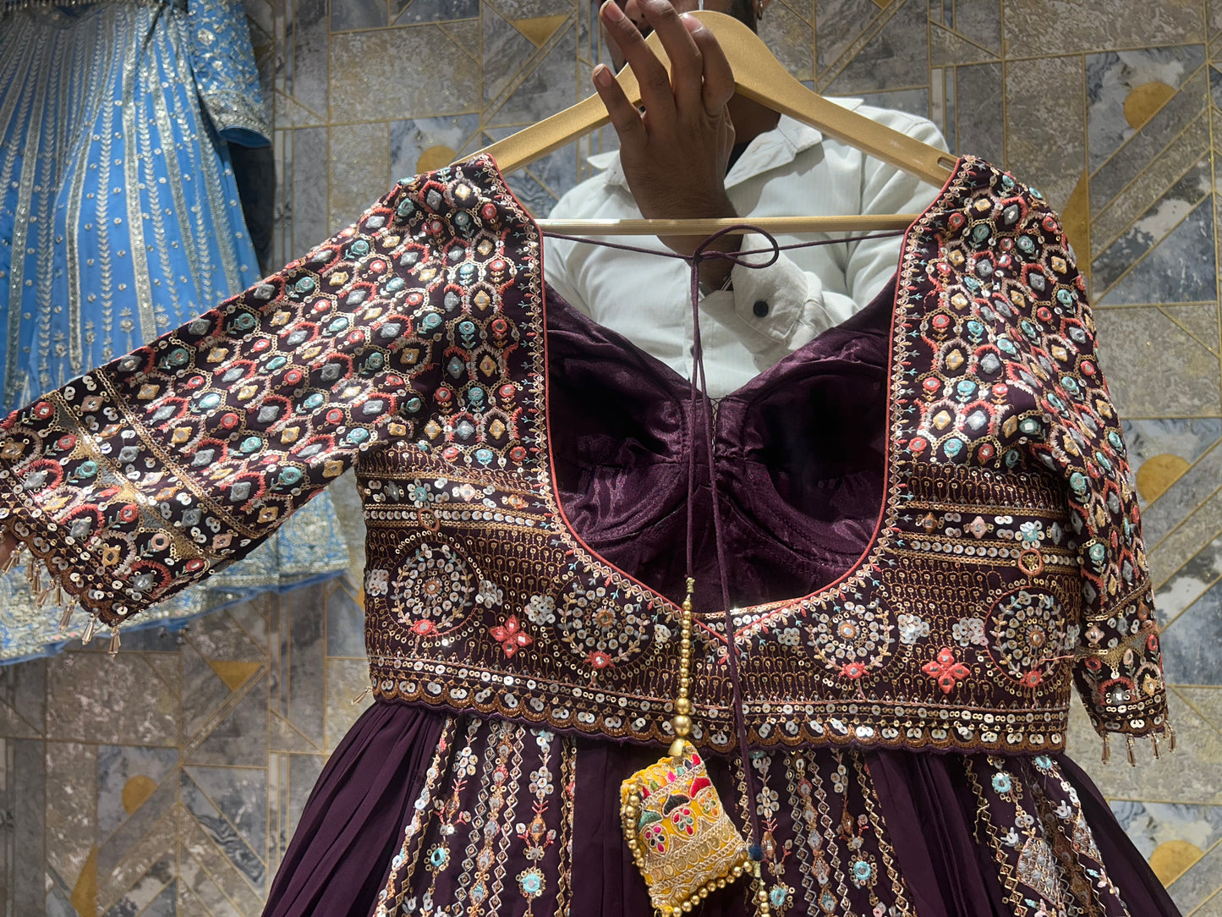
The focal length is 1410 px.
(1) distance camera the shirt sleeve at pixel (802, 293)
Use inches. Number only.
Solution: 43.1
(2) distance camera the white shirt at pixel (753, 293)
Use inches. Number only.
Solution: 42.6
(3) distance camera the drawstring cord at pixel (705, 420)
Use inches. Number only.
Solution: 39.5
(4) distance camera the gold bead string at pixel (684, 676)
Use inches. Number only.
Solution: 35.8
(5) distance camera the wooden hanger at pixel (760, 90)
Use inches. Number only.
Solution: 38.8
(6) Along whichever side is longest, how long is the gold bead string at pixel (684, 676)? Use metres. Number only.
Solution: 0.115
